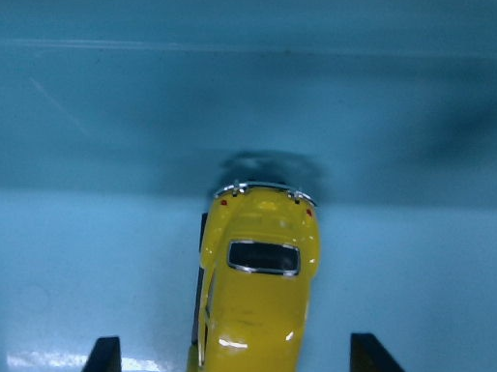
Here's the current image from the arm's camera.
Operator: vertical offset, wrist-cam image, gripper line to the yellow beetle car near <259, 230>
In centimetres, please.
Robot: up by 4.3
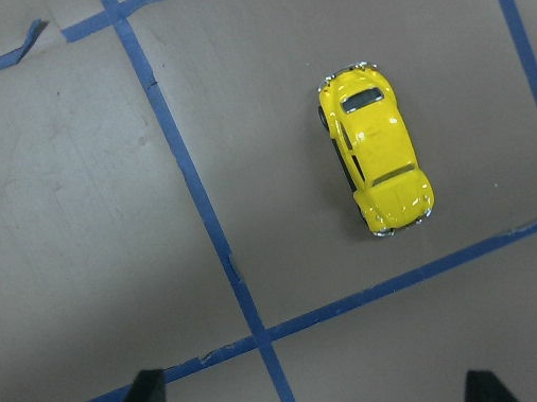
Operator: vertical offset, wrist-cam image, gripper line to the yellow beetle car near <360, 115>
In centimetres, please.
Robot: up by 9.8
